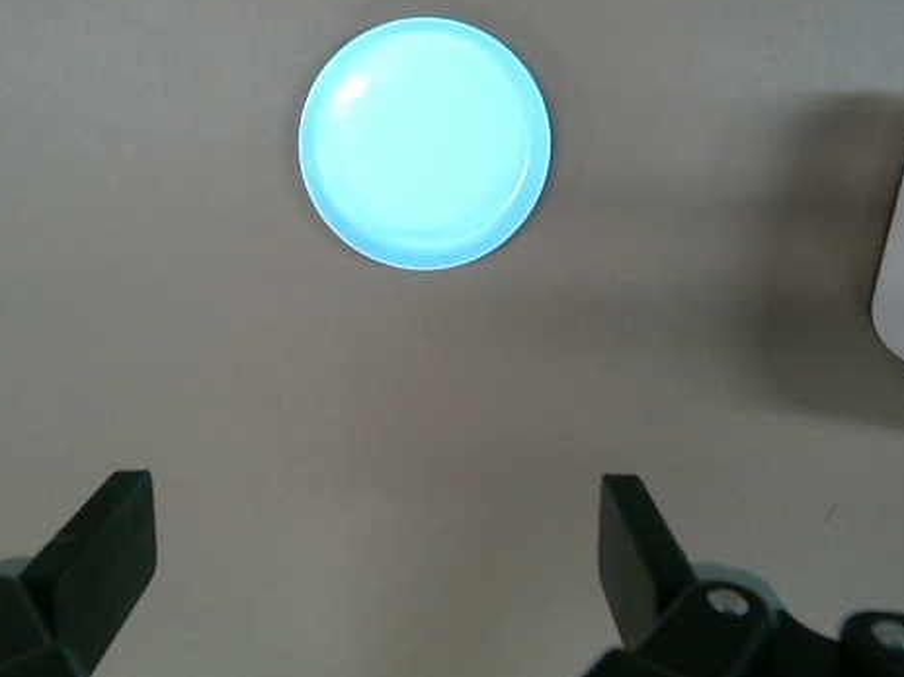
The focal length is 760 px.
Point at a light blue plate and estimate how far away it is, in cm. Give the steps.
Pixel: (424, 143)
Edges: (299, 144), (551, 144)
Size in pixels = 551 − 299 = 252 px
True size ≈ 18.9 cm
Distance from the camera = focal length × true size ÷ size in pixels = 760 × 18.9 ÷ 252 = 57.0 cm
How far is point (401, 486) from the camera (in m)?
0.62
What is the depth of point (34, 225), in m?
0.59
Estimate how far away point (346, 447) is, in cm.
61.6
